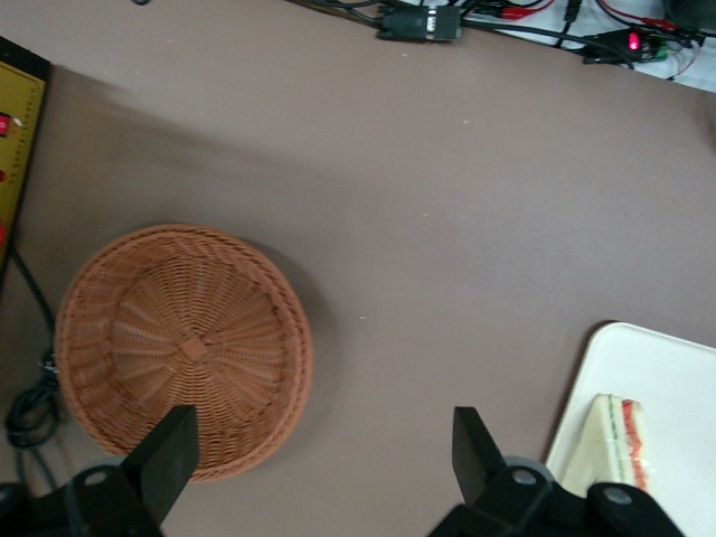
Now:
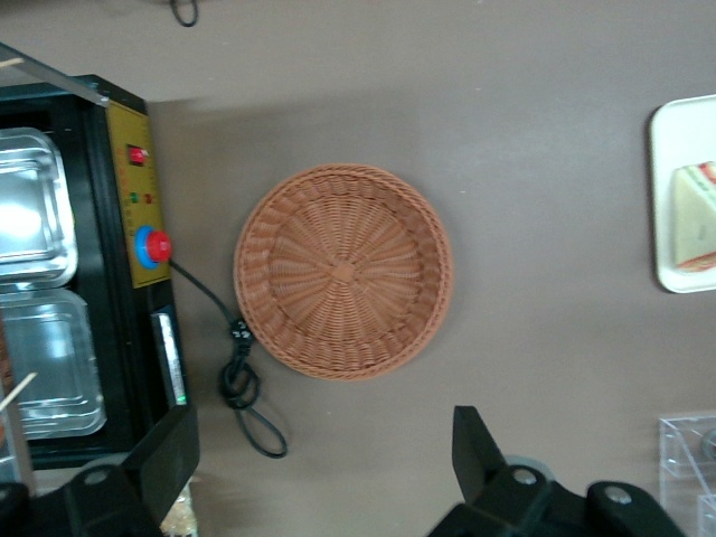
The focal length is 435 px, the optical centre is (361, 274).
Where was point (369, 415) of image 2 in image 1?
hidden
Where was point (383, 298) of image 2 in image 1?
[227, 394]
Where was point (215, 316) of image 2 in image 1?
[38, 330]
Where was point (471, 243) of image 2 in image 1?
[350, 376]
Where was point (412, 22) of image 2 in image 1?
[384, 111]
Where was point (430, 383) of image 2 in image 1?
[245, 504]
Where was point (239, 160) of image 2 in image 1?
[135, 175]
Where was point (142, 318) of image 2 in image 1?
out of view
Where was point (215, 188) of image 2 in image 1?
[95, 193]
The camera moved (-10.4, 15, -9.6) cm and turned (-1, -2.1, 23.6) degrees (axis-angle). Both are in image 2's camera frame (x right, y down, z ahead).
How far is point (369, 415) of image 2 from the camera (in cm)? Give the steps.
Match in image 1: hidden, so can't triangulate
Depth by eye ≈ 66.2 cm
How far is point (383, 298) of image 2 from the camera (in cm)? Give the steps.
Match in image 1: (227, 394)
Lens distortion: small
With the camera's turn undone = (227, 394) rotated by (1, 2.1, -23.6) degrees = (301, 425)
Shift in y = 425 − 298 = 127 px
Pixels from centre = 425 − 274 = 151 px
Depth = (focal length × move down − pixels from centre × move ahead) ÷ shift = (435 × 15 − 151 × (-9.6)) ÷ 127 = (6525 − (-1449.6)) ÷ 127 = 7974.6 ÷ 127 = 62.8 cm
